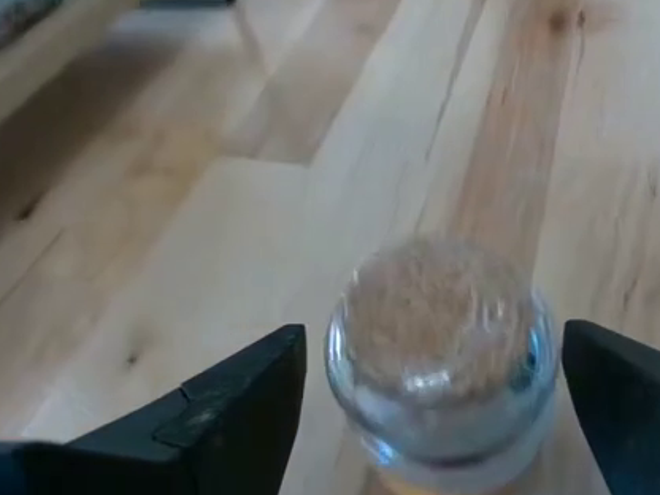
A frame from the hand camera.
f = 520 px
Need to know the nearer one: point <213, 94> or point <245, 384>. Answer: point <245, 384>
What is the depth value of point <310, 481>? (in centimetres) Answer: 12.5
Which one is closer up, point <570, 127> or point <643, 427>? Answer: point <643, 427>
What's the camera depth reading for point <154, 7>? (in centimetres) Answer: 32.7
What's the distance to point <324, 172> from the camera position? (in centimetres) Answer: 19.5
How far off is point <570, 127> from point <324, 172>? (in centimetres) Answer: 9.2
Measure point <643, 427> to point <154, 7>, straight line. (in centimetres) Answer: 34.4
